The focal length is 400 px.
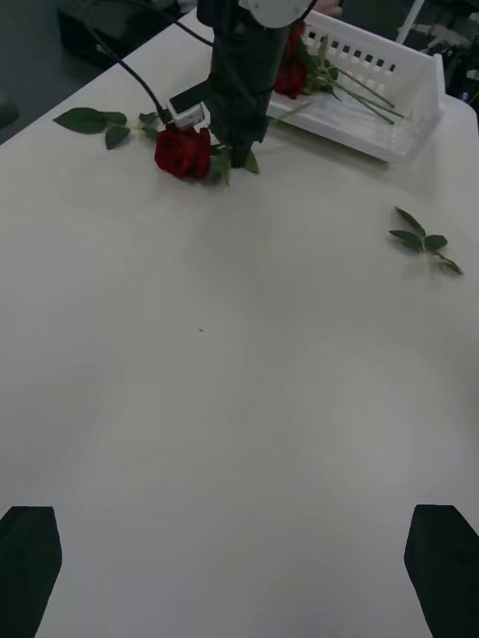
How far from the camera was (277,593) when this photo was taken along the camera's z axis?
0.32 m

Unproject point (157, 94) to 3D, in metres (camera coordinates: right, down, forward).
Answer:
(-0.142, -0.390, 0.686)

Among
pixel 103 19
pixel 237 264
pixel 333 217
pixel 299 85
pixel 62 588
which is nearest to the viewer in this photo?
pixel 62 588

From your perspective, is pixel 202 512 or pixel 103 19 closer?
pixel 202 512

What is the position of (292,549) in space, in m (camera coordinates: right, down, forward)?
(0.046, 0.197, 0.338)

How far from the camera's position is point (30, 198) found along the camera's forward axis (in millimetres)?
489

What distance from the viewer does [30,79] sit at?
6.328 feet

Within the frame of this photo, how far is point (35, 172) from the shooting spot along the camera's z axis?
0.52 m

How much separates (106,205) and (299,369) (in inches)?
12.65

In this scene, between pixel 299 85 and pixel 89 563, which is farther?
pixel 299 85

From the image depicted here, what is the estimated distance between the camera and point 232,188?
0.59 m

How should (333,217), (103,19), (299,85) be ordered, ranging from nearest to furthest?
(333,217) < (299,85) < (103,19)

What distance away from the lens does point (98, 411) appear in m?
0.36

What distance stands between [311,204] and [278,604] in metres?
0.51

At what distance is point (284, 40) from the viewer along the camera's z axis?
0.45 meters

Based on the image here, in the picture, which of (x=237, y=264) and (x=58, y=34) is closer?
(x=237, y=264)

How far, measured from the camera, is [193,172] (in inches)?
22.60

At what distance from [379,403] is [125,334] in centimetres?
28.5

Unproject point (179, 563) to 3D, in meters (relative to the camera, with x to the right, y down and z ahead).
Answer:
(-0.048, 0.195, 0.313)

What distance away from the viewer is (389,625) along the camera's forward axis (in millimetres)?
323

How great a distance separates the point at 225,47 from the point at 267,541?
0.51m

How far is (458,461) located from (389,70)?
2.550 ft

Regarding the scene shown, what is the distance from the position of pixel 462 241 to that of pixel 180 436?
0.56 metres
